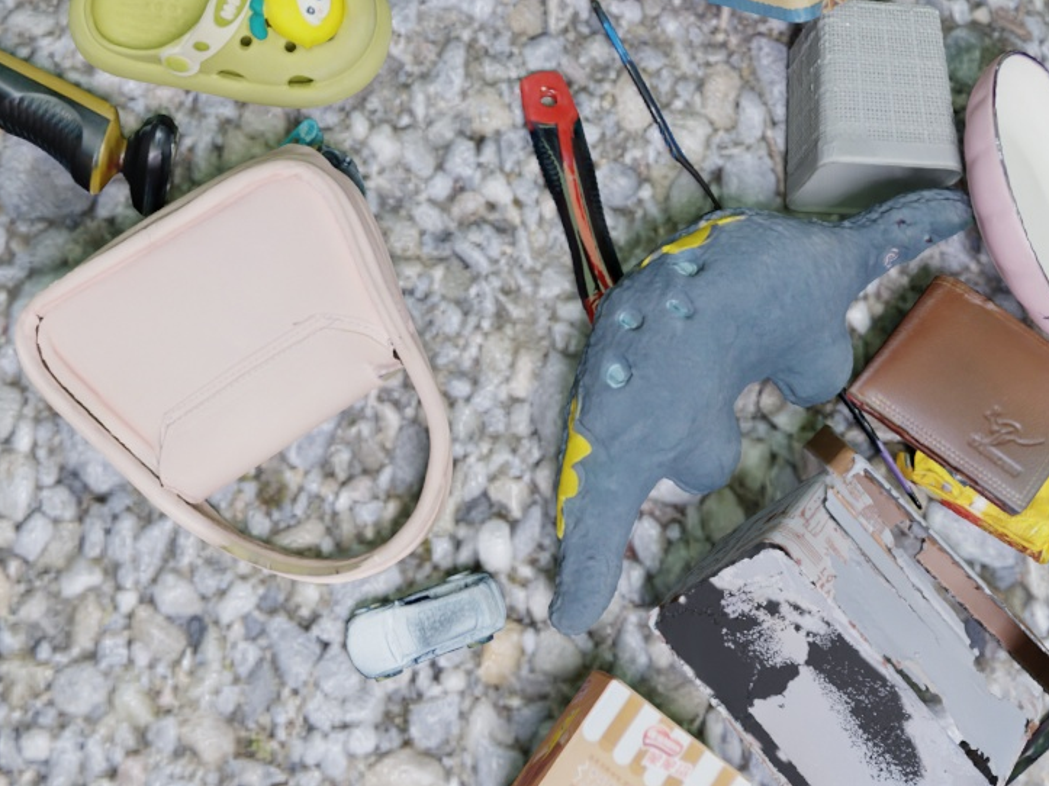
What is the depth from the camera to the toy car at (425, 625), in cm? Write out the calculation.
Edges: (347, 653), (503, 596)
Real span across the line of sight ≈ 9.3 cm
Span in the image = √((503 - 347)² + (653 - 596)²) = 166 px
Focal length ≈ 1330 px
Depth = focal length × real span / span in the image = 1330 × 9.3 / 166 = 74.5 cm
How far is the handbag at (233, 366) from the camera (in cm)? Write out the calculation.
Edges: (153, 214), (382, 571)
Real span across the line of sight ≈ 23.3 cm
Span in the image = √((382 - 153)² + (571 - 214)²) = 424 px
Depth = focal length × real span / span in the image = 1330 × 23.3 / 424 = 73.1 cm
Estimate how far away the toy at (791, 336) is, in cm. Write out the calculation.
Edges: (549, 611), (971, 212)
Real span across the line of sight ≈ 33.4 cm
Span in the image = √((971 - 549)² + (611 - 212)²) = 581 px
Depth = focal length × real span / span in the image = 1330 × 33.4 / 581 = 76.5 cm
